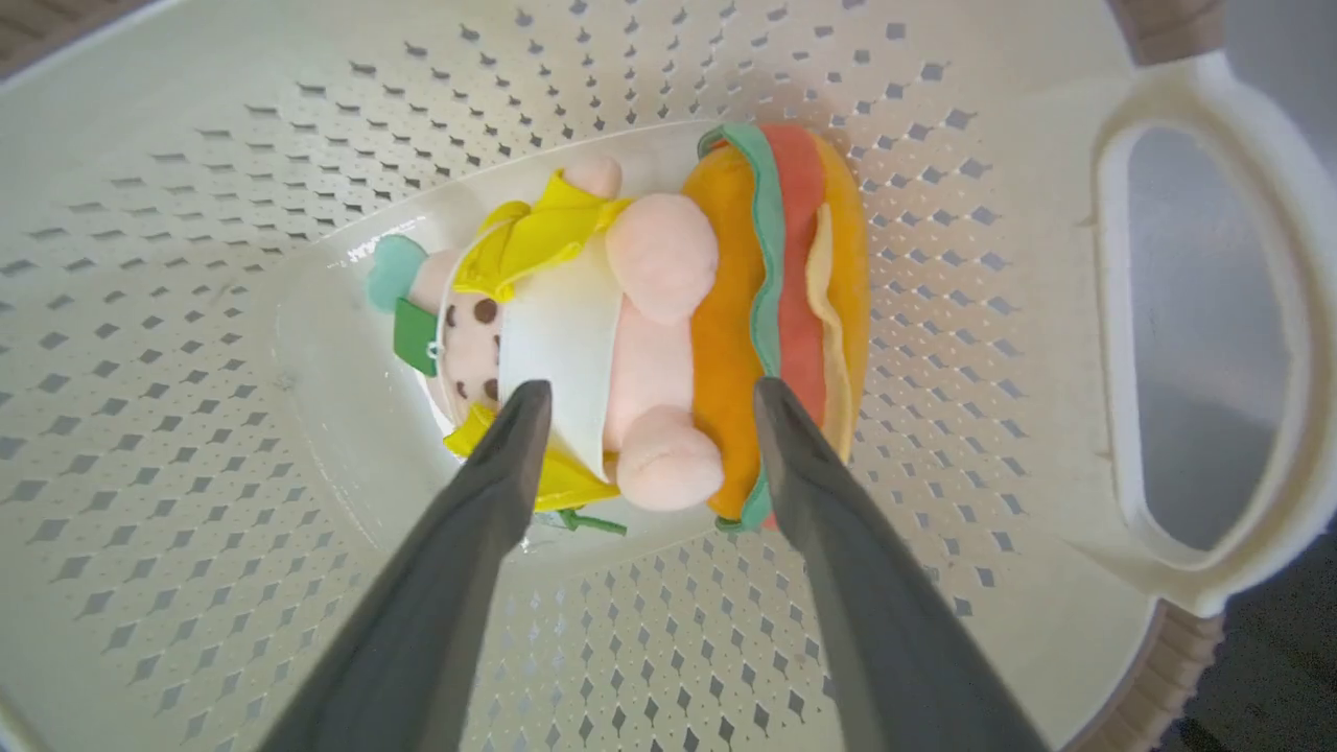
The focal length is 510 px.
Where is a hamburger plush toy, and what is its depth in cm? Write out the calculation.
Pixel: (652, 299)
Edge pixels: (592, 160), (681, 507)
Apparent size = sqrt((681 - 592)^2 + (507 - 160)^2) = 358 px
Real size ≈ 12.3 cm
Depth = focal length * real size / apparent size = 510 * 12.3 / 358 = 17.5 cm
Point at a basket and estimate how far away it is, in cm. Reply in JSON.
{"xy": [243, 134], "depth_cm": 12.0}
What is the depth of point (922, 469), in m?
0.197
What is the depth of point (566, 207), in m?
0.170
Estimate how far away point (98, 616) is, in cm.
14.4
